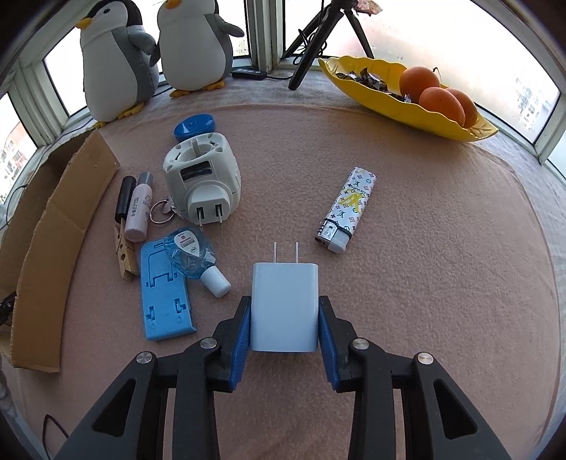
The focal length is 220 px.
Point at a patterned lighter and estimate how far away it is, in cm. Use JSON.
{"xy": [347, 209], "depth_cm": 15.3}
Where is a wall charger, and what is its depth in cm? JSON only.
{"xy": [284, 307], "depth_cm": 10.5}
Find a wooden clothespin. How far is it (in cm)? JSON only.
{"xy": [125, 257], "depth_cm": 14.1}
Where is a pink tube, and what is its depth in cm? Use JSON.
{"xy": [139, 209], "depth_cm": 14.9}
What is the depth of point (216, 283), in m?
0.129
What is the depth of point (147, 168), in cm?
19.6
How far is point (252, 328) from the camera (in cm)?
10.0
